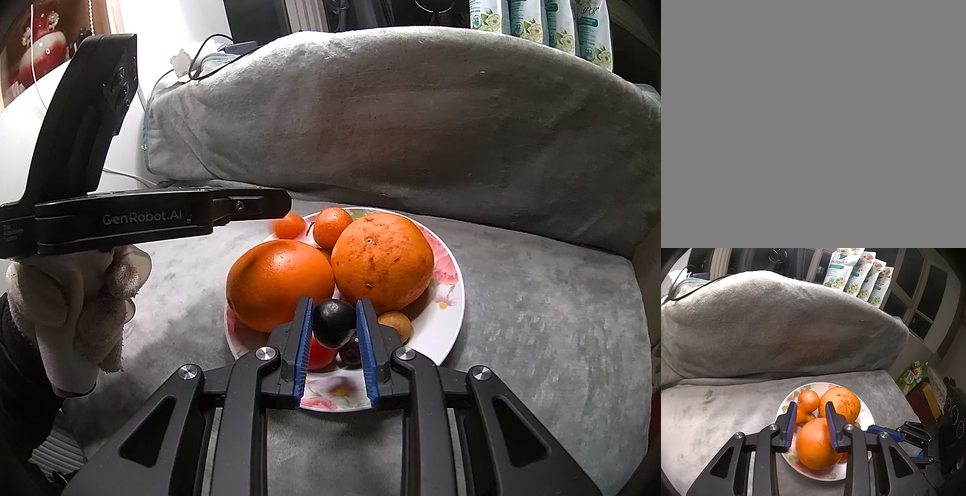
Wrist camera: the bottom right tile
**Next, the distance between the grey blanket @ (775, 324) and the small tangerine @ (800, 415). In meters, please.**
Roughly 0.142 m.

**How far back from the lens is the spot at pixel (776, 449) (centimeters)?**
Roughly 6.5 cm from the viewpoint.

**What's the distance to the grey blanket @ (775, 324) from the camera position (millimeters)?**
The camera is 154 mm from the grey blanket @ (775, 324).

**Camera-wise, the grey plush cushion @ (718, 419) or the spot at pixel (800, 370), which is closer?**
Pretty sure it's the grey plush cushion @ (718, 419).

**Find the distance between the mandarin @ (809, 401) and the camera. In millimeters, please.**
Approximately 176 mm.

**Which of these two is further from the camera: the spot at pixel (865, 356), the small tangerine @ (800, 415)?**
The spot at pixel (865, 356).

